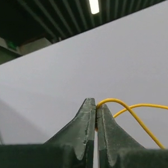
Quick one: the spot at pixel 142,77 nearer the lens than the spot at pixel 121,3? Format: JSON
Answer:
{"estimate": true}
which is nearer, the spot at pixel 86,79 or the spot at pixel 90,17
Format: JSON
Answer:
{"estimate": "spot at pixel 86,79"}
Quick one: depth of the spot at pixel 102,120 in centimetres? Round it. Format: JSON
Answer:
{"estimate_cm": 11}
Estimate depth: the spot at pixel 149,30. Give it in centimetres. Round it. Format: JSON
Answer:
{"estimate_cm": 72}
Tell me if the spot at pixel 21,58 is beyond 42 cm from the camera. Format: JSON
Answer:
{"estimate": true}
